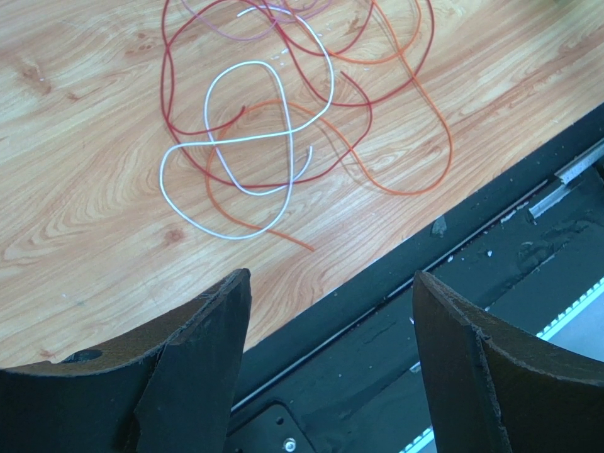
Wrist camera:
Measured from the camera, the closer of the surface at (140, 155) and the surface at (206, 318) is the surface at (206, 318).
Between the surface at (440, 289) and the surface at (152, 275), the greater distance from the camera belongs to the surface at (152, 275).
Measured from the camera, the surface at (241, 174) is 0.37 metres away.
